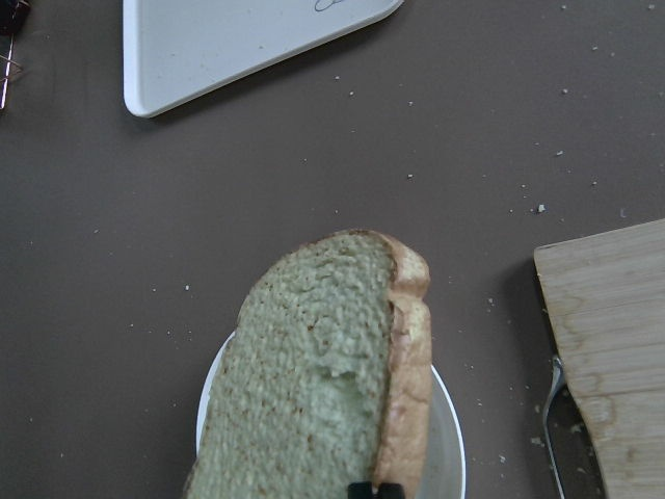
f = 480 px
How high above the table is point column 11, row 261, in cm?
It's 0 centimeters up.
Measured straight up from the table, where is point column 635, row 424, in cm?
It's 3 centimeters up.
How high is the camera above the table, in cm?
It's 32 centimeters up.
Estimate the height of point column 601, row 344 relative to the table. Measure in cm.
It's 2 centimeters up.
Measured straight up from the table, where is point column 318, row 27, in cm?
Its height is 0 centimeters.
